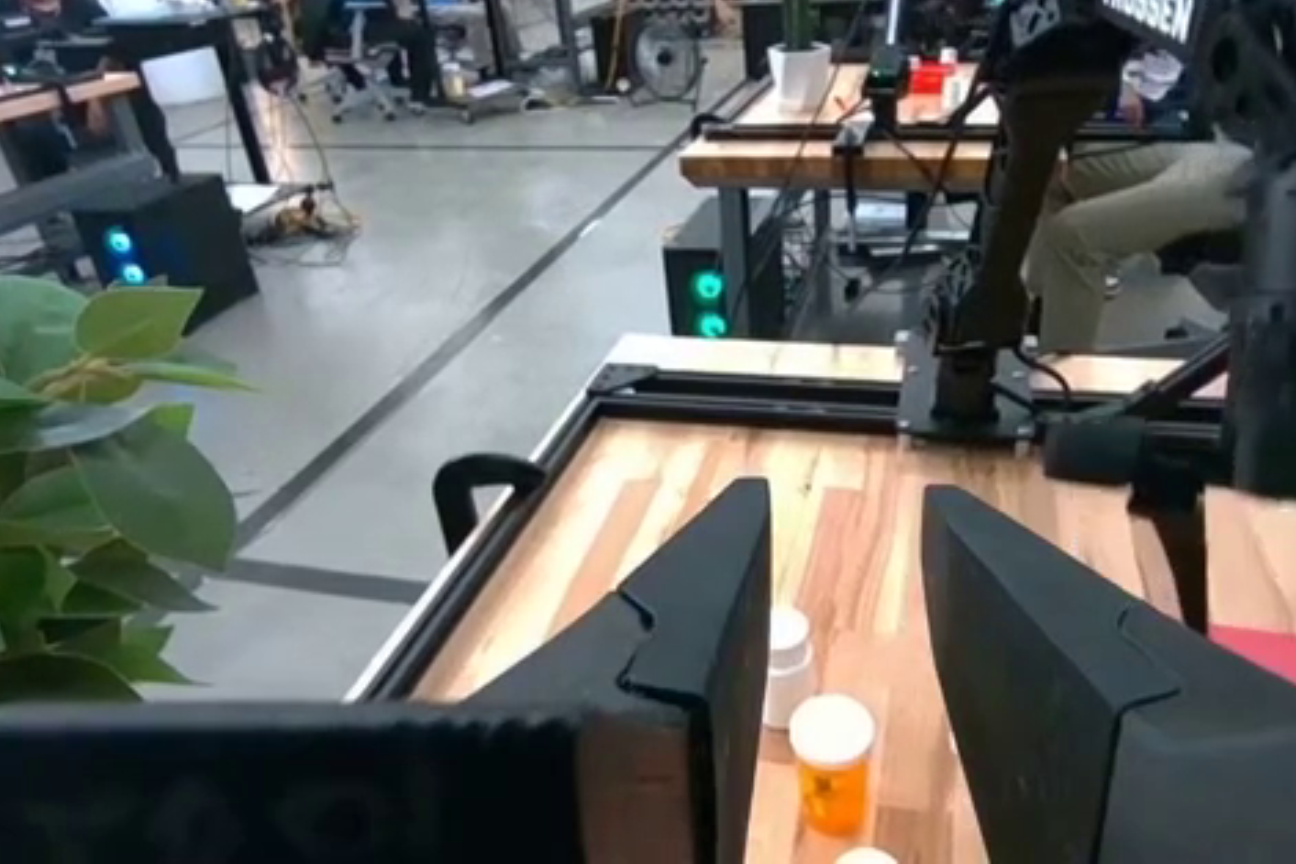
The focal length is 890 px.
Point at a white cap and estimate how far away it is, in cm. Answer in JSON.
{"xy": [835, 722], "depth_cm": 48.7}
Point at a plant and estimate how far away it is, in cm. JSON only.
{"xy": [59, 491], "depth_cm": 19.3}
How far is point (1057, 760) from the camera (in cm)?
6.7
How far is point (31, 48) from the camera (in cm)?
322.7
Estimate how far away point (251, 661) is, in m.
1.83
